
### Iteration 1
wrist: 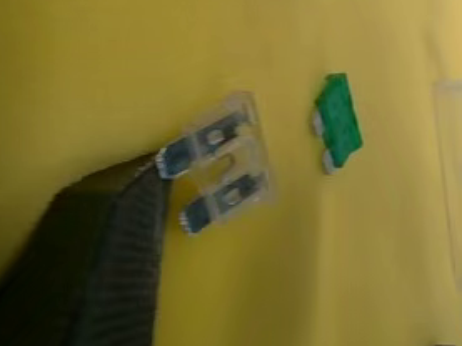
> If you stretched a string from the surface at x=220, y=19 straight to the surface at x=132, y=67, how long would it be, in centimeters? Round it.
3 centimeters.
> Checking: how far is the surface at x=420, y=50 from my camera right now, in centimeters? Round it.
26 centimeters.
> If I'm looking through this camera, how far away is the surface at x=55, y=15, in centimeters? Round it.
7 centimeters.
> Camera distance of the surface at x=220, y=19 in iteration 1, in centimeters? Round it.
11 centimeters.

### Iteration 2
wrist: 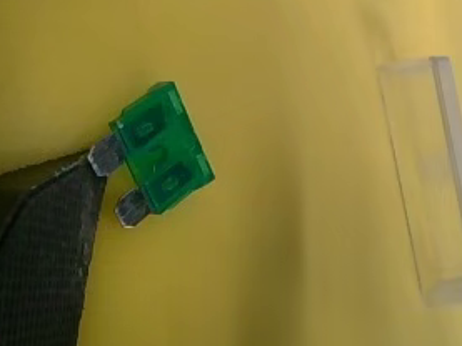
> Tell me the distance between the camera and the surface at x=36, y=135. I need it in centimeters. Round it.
8 centimeters.
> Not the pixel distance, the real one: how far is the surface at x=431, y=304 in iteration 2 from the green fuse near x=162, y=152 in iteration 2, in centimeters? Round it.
18 centimeters.
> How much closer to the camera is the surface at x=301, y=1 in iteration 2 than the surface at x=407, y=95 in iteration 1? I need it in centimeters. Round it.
5 centimeters.
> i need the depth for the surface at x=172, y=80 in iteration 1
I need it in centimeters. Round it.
9 centimeters.
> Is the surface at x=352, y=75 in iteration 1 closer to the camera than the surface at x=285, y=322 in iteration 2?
Nope.
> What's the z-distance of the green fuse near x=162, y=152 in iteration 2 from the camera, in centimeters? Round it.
10 centimeters.
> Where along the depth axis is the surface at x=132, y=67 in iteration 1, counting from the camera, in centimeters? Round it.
8 centimeters.
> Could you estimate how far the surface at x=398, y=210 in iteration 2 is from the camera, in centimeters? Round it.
23 centimeters.
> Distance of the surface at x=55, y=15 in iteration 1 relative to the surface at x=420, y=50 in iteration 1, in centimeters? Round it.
21 centimeters.
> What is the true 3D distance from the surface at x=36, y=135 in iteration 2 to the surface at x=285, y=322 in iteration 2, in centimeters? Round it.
7 centimeters.
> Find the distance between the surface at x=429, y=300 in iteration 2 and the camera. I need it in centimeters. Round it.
25 centimeters.
